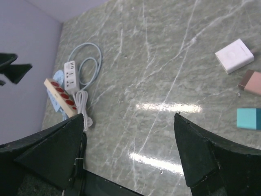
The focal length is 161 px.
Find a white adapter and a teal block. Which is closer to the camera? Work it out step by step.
White adapter: at (233, 55), depth ≈ 34.3 cm
Teal block: at (247, 118), depth ≈ 31.2 cm
Comparison: 31.2 < 34.3
Closer: teal block
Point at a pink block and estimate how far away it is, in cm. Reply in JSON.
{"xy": [251, 83], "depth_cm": 32.0}
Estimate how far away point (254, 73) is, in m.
0.319
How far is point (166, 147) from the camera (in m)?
0.420
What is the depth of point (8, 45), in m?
0.744
